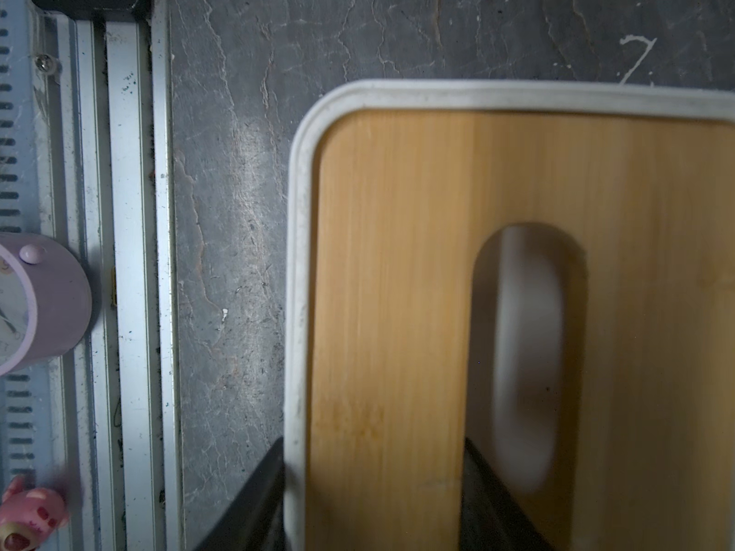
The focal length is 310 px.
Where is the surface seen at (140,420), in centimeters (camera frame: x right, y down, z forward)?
(-16.8, 10.1, 23.4)

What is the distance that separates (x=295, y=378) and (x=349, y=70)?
0.20m

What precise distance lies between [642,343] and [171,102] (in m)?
0.28

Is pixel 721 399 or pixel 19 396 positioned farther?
pixel 19 396

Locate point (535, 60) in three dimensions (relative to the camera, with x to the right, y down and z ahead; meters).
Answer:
(0.115, -0.137, 0.208)

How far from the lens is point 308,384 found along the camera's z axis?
7.5cm

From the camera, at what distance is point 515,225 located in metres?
0.07

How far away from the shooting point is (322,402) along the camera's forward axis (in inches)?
2.97

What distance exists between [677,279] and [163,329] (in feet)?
0.90

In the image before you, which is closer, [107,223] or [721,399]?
[721,399]

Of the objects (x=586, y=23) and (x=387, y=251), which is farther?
(x=586, y=23)

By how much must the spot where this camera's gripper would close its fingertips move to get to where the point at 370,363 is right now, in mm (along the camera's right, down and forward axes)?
(-3, -31, -20)

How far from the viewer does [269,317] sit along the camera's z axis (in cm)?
22.6

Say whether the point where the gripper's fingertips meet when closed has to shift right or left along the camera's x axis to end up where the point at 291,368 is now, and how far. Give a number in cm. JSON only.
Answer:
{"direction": "left", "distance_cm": 2.2}

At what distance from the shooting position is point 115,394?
239 mm

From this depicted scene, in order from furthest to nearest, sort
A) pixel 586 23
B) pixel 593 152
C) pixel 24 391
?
1. pixel 24 391
2. pixel 586 23
3. pixel 593 152

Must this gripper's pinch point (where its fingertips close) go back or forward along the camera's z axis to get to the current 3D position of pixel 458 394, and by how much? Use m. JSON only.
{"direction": "back", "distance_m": 0.020}

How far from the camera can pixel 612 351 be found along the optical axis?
0.08 metres

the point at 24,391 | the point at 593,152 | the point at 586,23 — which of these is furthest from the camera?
the point at 24,391

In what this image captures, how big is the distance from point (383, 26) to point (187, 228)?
0.614ft

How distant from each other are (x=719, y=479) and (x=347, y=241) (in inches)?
4.21

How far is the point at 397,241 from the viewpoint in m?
0.07

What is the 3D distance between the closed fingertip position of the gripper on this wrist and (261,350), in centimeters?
15.5

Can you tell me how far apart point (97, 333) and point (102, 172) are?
0.11 m

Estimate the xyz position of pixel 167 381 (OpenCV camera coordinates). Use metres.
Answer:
(-0.146, 0.073, 0.231)

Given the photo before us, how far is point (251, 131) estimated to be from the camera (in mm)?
216

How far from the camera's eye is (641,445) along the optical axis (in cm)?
7.6
